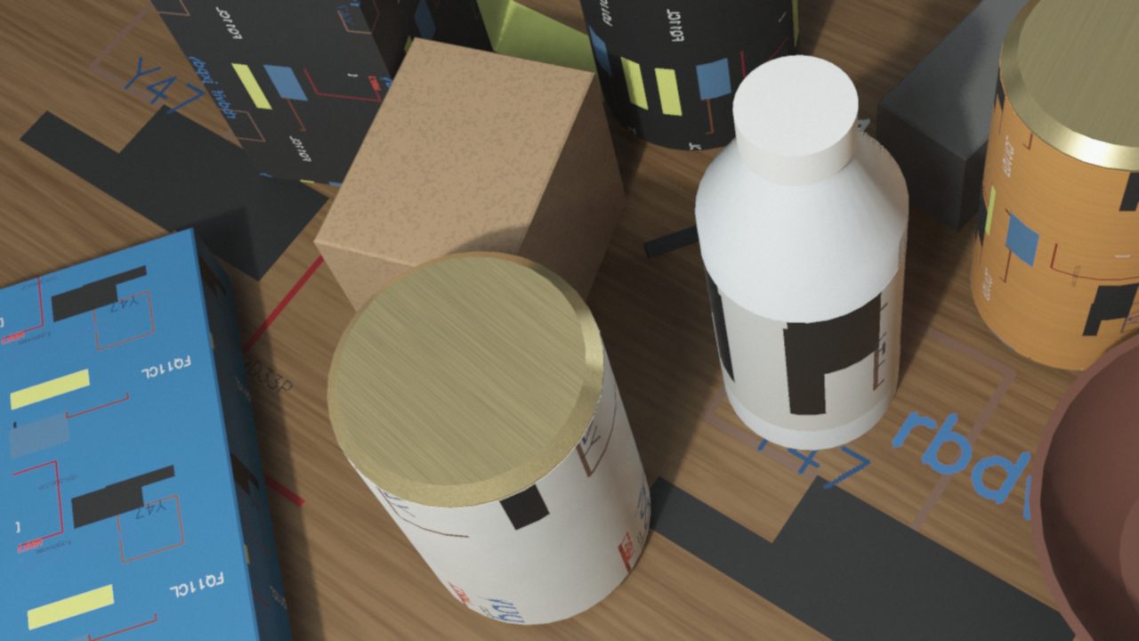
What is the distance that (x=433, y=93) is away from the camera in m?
0.471

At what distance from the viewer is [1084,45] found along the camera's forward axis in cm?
38.3

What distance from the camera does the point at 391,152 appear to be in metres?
0.462

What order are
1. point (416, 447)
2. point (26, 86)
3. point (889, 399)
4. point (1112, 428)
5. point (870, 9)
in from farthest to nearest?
point (26, 86) → point (870, 9) → point (889, 399) → point (1112, 428) → point (416, 447)

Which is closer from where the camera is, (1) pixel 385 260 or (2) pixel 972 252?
(1) pixel 385 260

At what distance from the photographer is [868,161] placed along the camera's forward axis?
0.377 metres

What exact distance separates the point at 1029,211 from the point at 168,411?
0.272m

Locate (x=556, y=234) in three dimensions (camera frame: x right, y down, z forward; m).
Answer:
(-0.004, -0.027, 0.467)

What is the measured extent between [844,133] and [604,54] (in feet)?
0.552

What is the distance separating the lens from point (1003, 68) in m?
0.388

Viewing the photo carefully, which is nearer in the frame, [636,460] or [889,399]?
[636,460]

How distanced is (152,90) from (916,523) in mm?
343

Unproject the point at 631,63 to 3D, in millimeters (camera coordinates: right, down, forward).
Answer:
(21, -86, 496)

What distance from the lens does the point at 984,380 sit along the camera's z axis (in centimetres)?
47.5

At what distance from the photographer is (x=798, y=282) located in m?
0.383

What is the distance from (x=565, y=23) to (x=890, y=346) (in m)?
0.207

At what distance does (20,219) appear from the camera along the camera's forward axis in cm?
57.3

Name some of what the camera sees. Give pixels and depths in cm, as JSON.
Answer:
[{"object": "box", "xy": [477, 171], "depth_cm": 45.4}]
